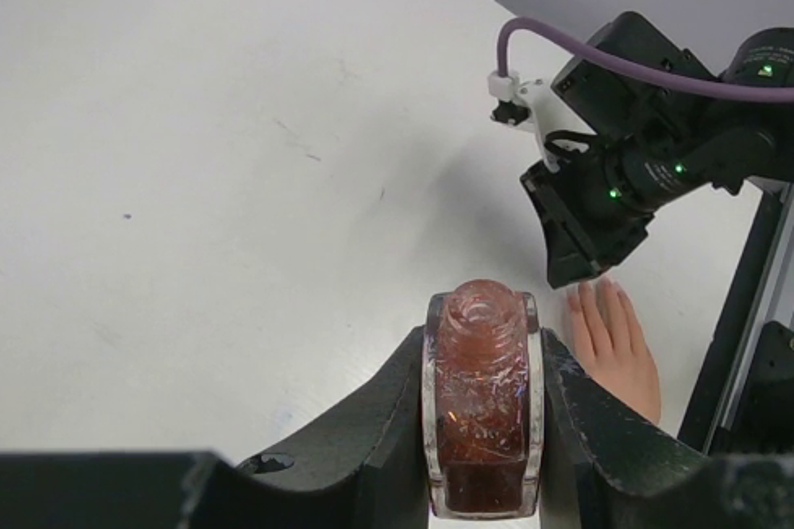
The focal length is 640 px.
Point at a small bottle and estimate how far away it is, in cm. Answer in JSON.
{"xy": [483, 357], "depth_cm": 11.4}
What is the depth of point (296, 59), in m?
0.590
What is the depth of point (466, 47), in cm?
66.2
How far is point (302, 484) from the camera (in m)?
0.065
